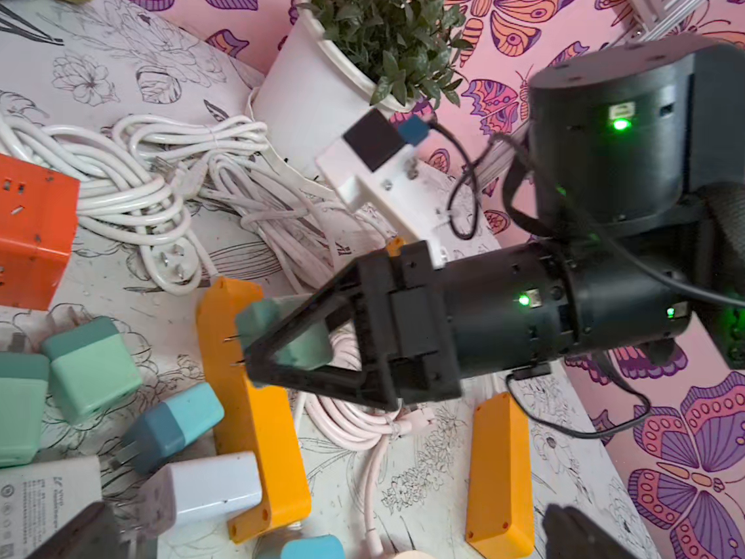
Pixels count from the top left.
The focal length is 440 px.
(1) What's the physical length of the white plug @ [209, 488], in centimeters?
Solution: 6.6cm
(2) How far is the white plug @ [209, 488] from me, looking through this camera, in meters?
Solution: 0.231m
